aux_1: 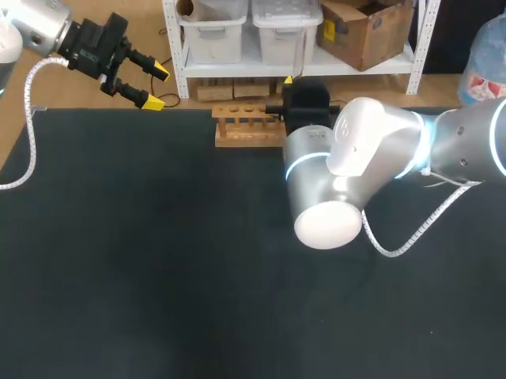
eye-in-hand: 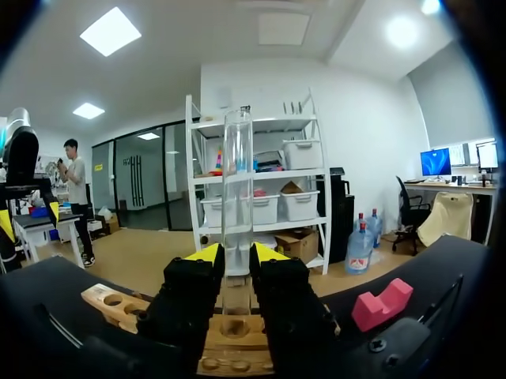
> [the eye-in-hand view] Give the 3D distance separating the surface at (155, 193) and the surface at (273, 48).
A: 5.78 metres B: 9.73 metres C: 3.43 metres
C
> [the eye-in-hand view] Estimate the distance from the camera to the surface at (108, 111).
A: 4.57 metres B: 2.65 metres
B
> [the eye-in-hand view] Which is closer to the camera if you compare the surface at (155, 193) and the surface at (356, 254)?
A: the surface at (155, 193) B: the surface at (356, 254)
B
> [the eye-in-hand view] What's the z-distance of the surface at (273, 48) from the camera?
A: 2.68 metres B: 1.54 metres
B
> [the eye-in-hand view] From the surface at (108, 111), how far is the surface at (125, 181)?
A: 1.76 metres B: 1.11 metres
A
